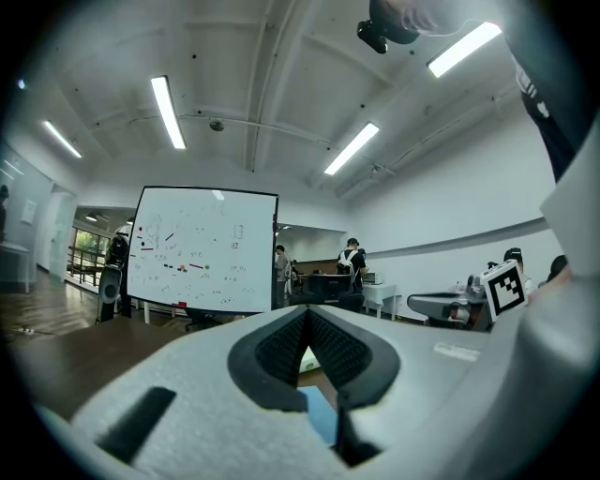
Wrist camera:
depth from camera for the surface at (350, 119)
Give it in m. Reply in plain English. Somewhere near 1.88 m.
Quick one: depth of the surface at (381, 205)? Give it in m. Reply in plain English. It's 2.96 m away.
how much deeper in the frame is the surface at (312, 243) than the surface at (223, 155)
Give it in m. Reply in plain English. The surface at (312, 243) is farther by 3.20 m.
